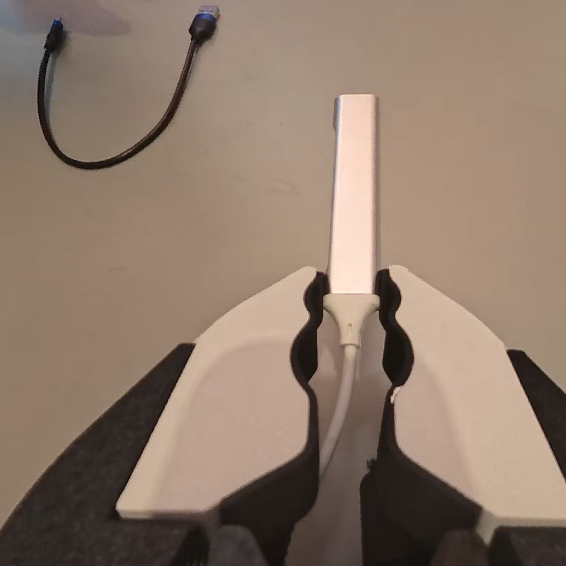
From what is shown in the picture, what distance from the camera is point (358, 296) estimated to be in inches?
4.86

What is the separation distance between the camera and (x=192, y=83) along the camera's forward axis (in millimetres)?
299

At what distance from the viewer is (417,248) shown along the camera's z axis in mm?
212

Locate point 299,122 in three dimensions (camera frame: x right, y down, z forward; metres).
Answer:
(0.014, -0.094, 0.266)

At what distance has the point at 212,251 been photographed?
0.773 feet

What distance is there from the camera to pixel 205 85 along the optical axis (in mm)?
296

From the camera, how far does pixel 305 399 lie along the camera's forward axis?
0.263ft

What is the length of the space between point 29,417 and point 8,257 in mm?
92

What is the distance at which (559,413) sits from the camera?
7.1 centimetres

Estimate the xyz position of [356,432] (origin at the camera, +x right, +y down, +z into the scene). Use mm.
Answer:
(33, 63, 178)

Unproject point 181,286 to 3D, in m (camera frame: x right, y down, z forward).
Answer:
(-0.046, 0.003, 0.229)

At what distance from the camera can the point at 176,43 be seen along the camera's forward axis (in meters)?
0.321

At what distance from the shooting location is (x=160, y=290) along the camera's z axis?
0.231 metres

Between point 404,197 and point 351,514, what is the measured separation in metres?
0.154
